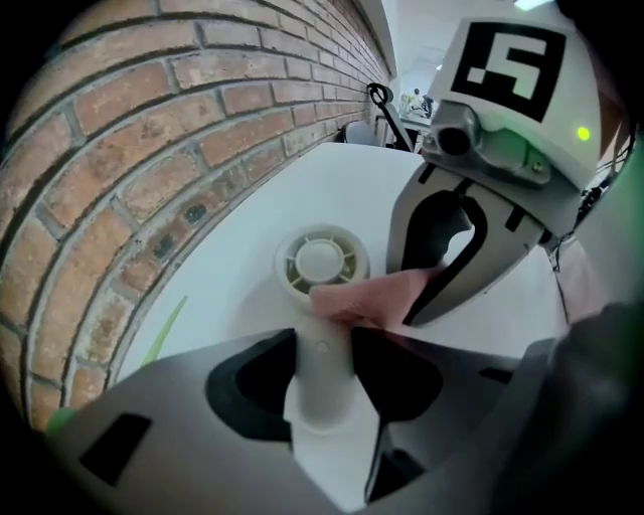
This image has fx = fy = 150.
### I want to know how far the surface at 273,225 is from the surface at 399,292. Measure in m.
0.170 m

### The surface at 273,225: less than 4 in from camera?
no

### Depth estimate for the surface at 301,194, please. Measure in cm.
23.5 cm

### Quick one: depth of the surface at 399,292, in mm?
86 mm

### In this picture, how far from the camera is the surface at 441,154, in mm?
69 mm

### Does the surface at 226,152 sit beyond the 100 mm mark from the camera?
yes

